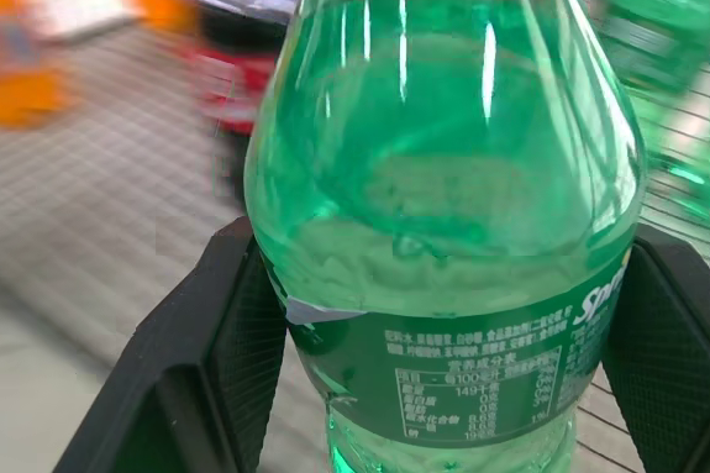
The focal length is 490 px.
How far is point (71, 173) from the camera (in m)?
0.27
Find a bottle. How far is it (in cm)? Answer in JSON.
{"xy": [432, 295], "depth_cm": 5.8}
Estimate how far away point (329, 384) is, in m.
0.07
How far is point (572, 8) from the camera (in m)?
0.07
